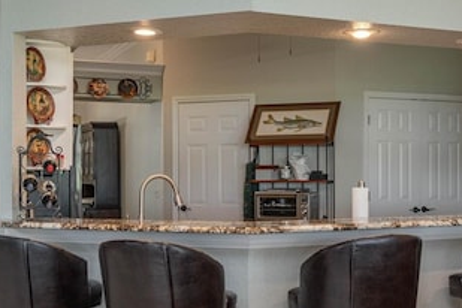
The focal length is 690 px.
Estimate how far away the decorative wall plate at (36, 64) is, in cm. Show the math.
Edge pixels: (34, 46), (36, 82)
Actual span ≈ 21.1 cm
Apparent span = √((36 − 34)² + (82 − 46)²) = 36 px
Distance from the camera = focal length × actual span ÷ apparent span = 690 × 21.1 ÷ 36 = 404.4 cm
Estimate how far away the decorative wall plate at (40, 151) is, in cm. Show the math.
Edge pixels: (38, 133), (38, 165)
Actual span ≈ 19.2 cm
Apparent span = 165 − 133 = 32 px
Distance from the camera = focal length × actual span ÷ apparent span = 690 × 19.2 ÷ 32 = 414.0 cm
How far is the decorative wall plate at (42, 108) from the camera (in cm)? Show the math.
Edge pixels: (41, 86), (41, 124)
Actual span ≈ 23.1 cm
Apparent span = 124 − 86 = 38 px
Distance from the camera = focal length × actual span ÷ apparent span = 690 × 23.1 ÷ 38 = 419.4 cm
